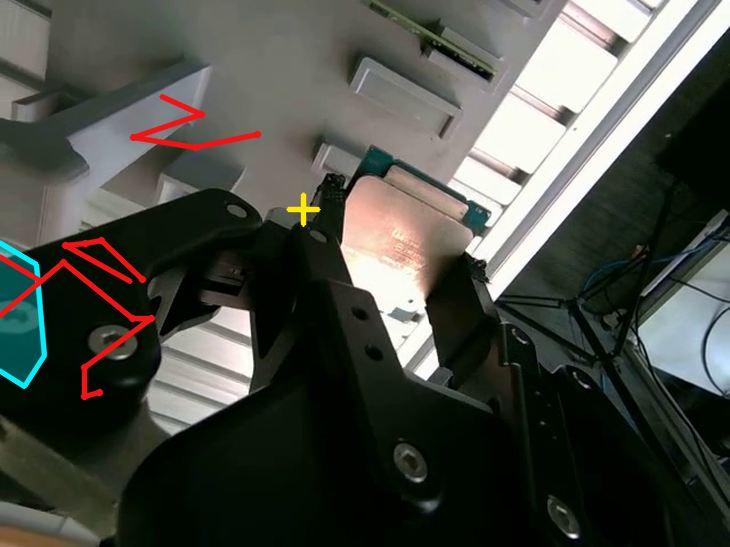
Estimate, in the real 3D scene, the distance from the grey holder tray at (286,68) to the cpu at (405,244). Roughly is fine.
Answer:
~14 centimetres
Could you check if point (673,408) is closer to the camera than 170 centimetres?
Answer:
Yes
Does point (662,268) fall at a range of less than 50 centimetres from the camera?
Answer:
No
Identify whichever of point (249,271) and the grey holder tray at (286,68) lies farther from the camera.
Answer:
The grey holder tray at (286,68)
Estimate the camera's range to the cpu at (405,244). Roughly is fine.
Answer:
~15 centimetres
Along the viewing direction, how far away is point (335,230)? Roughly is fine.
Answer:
~12 centimetres
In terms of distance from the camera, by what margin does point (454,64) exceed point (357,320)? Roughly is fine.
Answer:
~12 centimetres
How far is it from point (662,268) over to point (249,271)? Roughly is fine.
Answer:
~118 centimetres
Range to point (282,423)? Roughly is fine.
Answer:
~7 centimetres
